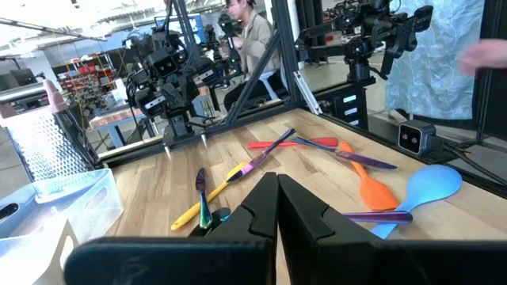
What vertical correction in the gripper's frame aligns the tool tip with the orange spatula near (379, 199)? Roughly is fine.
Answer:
Down by 13cm
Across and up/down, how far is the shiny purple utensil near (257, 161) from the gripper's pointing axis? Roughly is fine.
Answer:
Left by 1cm, down by 14cm
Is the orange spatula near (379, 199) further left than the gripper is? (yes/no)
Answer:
No
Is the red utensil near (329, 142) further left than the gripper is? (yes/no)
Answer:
No
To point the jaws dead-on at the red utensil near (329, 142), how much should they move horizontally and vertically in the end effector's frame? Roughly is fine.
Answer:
Right by 13cm, down by 11cm
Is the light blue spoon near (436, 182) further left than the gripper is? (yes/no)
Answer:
No
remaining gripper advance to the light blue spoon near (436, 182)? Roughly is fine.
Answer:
20cm
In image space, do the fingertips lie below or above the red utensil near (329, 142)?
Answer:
Below
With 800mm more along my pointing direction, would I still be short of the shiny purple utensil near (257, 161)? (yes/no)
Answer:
No
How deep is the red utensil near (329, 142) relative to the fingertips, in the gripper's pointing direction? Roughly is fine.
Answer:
37cm
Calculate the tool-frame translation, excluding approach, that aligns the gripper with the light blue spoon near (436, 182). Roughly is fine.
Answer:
Right by 23cm, down by 11cm
